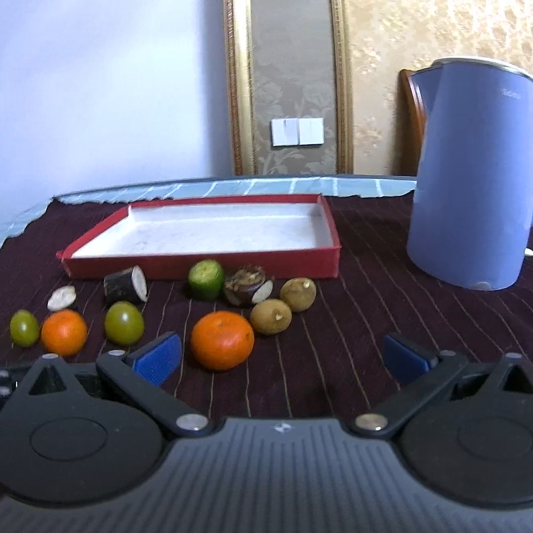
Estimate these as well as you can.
In reality, the green cut fruit at pixel (206, 274) is 3.2 centimetres wide.
The orange at pixel (222, 339) lies at roughly 19.2 centimetres from the camera.
From the lens, the green cut fruit at pixel (206, 274) is about 26.9 centimetres away.
The distance separating the blue kettle at pixel (477, 206) and the green cut fruit at pixel (206, 274) is roughly 26.1 centimetres.
